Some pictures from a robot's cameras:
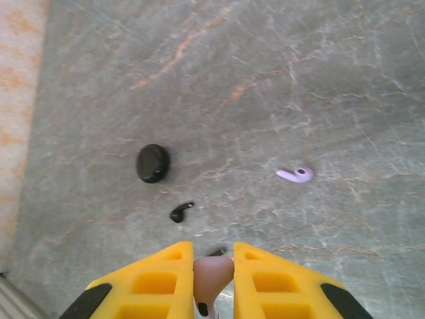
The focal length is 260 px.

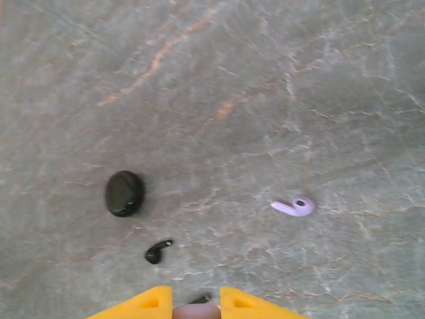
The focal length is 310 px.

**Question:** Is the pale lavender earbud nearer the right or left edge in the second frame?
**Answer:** right

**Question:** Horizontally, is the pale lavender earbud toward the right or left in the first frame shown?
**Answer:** right

